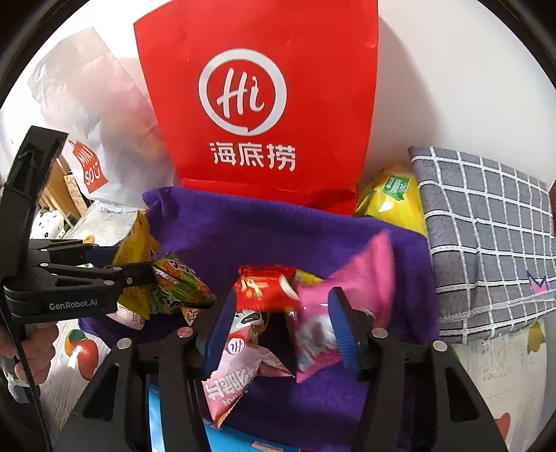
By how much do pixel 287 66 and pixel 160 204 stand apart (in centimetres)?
22.3

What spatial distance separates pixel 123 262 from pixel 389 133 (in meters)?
0.334

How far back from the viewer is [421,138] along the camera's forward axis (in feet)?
0.743

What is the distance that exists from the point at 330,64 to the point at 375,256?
148mm

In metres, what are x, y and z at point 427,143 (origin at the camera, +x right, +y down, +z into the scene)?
(0.201, -0.130, 0.226)

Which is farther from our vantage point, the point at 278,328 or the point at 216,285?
the point at 216,285

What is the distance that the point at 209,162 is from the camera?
221 mm

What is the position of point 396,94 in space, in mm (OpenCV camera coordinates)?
(143, -179, 196)

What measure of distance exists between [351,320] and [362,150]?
146 mm

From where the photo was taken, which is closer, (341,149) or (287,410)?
(287,410)

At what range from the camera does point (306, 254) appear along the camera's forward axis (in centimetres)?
21.8

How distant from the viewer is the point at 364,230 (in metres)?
0.207

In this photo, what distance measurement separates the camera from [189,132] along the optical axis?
0.194 meters

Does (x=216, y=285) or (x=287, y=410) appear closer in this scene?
(x=287, y=410)

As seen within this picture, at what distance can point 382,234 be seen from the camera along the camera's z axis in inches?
6.28

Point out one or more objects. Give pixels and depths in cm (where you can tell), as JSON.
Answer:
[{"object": "blurred pink packet", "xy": [347, 278], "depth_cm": 14.0}, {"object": "yellow snack bag", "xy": [392, 198], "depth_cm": 21.3}, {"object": "red packet", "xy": [263, 284], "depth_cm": 15.9}, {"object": "grey checked cloth", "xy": [487, 243]}, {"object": "pink lettered packet", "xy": [236, 375], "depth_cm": 10.8}]

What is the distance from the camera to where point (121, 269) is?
4.75 inches

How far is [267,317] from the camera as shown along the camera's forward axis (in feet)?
0.502
